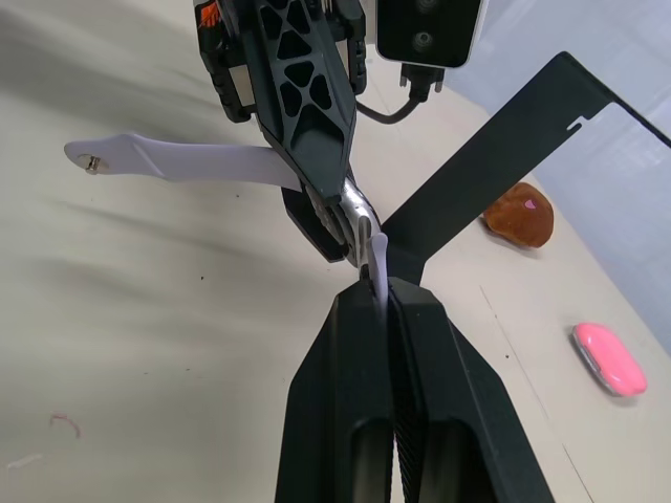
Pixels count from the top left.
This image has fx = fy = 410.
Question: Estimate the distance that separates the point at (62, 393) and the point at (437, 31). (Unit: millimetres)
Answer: 192 mm

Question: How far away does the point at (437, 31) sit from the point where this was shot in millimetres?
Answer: 163 mm

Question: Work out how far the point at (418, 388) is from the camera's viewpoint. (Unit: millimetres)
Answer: 63 mm

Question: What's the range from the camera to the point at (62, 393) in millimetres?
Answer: 140 mm

